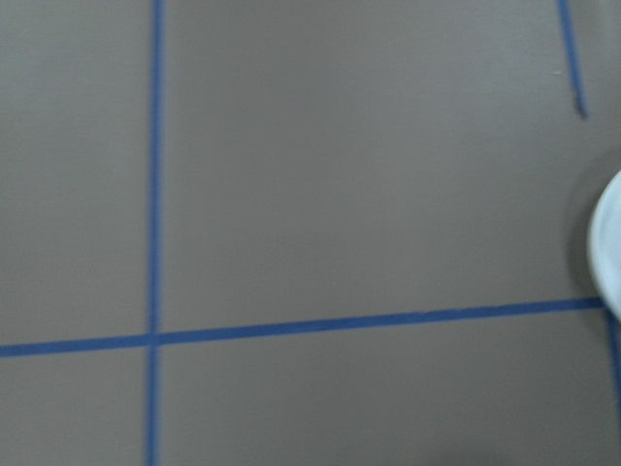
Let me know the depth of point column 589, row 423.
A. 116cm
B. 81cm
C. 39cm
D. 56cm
C
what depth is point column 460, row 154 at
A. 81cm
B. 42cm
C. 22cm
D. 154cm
B
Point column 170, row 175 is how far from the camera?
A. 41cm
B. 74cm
A
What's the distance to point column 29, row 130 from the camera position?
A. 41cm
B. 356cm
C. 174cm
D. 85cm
A
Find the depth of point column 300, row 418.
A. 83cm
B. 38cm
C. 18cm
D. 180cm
B
